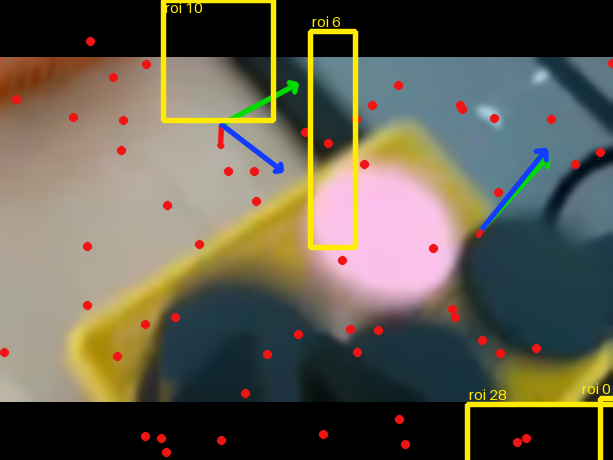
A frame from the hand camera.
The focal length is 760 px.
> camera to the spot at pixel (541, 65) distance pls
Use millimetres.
1635
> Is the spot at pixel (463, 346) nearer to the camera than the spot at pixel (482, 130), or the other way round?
spot at pixel (463, 346)
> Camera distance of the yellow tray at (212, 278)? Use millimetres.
202
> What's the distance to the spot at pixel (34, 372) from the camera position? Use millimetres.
271
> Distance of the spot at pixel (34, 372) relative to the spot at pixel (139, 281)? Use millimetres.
54
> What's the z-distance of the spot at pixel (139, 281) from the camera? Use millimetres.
298
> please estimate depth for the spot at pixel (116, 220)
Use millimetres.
307
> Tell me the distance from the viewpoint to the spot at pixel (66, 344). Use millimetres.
279
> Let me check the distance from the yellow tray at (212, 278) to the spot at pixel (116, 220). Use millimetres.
119
